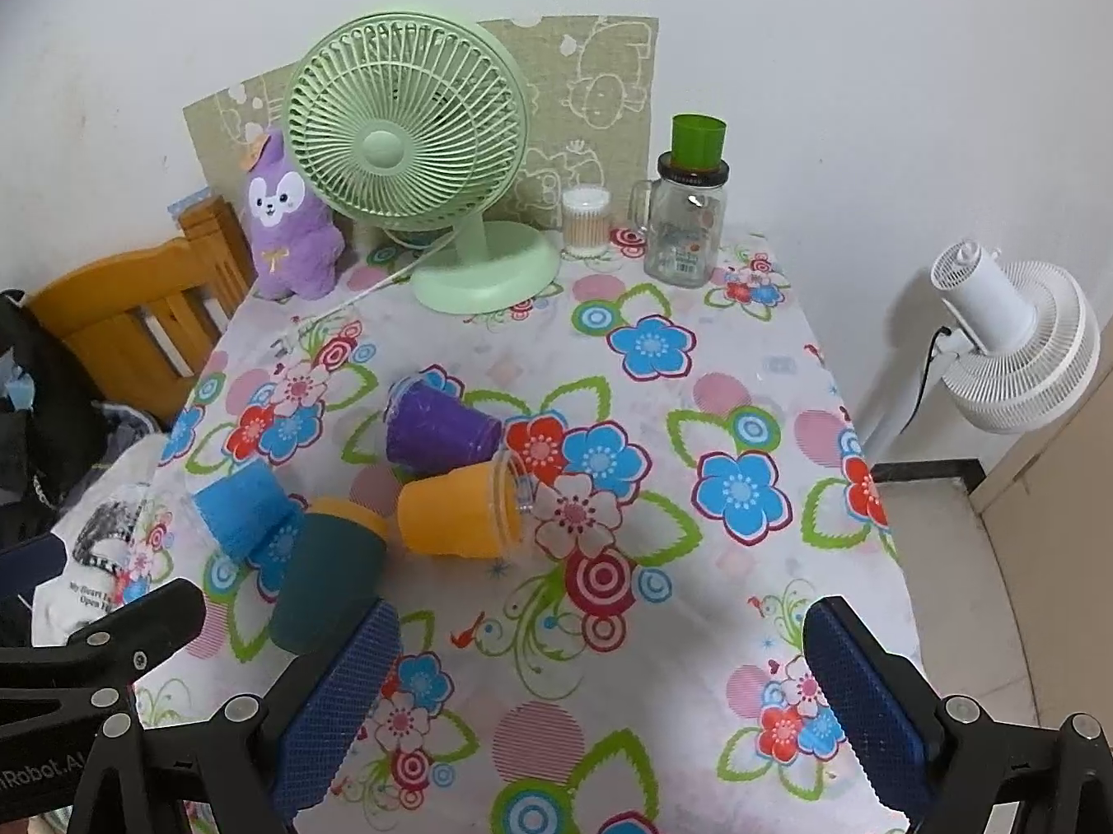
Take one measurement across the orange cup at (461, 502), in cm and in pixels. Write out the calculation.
Physical size ~ 6.1 cm
Edges: (451, 471), (481, 558)
Size in the image = sqrt((481 - 451)**2 + (558 - 471)**2) = 92 px
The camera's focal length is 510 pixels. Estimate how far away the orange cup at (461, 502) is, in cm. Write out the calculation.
Distance from the camera = focal length * physical size / size in the image = 510 * 6.1 / 92 = 33.8 cm
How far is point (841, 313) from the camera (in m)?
0.763
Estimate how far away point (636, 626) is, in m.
0.333
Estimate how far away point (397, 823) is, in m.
0.247
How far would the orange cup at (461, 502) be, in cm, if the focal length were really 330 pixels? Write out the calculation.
Distance from the camera = focal length * physical size / size in the image = 330 * 6.1 / 92 = 21.9 cm
